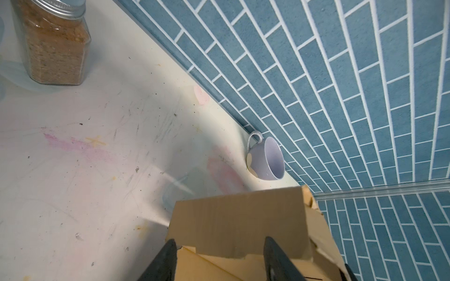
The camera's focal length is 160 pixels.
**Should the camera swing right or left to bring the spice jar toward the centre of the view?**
Left.

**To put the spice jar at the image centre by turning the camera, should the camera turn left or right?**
Left.

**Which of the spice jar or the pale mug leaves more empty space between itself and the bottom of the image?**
The spice jar.

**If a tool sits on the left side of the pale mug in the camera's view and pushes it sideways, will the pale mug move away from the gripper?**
Yes.

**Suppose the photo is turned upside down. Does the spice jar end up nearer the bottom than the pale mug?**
Yes.

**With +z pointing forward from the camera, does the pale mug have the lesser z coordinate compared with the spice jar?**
No.

